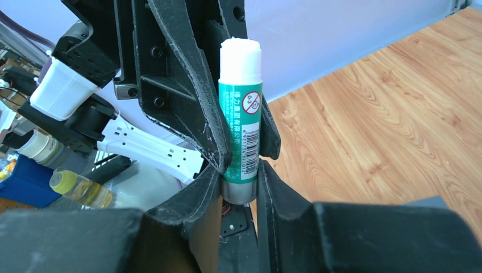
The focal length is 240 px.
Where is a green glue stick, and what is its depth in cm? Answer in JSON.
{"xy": [240, 75], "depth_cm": 10.0}
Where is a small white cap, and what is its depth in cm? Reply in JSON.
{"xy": [240, 50], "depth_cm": 9.6}
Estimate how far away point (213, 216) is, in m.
0.094
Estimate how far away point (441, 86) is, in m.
0.541
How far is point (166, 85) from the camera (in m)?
0.135
